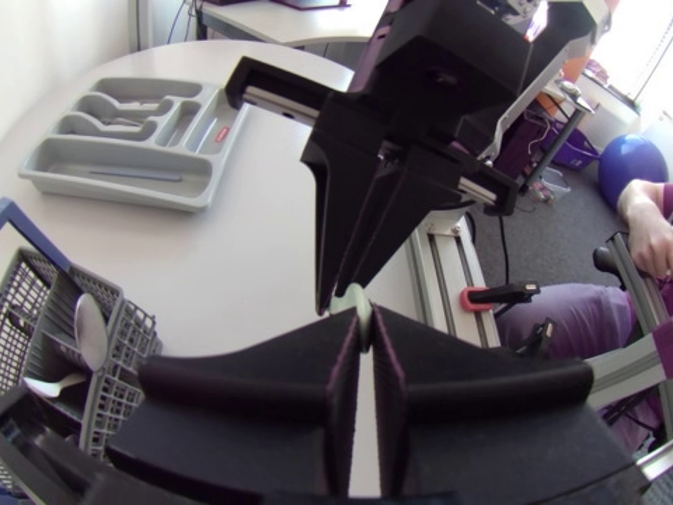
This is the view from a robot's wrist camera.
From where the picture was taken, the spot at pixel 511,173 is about 1610 mm away.
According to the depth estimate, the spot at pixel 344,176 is 127 mm from the camera.
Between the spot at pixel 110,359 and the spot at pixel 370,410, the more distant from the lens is the spot at pixel 370,410.
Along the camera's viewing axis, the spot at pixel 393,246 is 140 mm out.
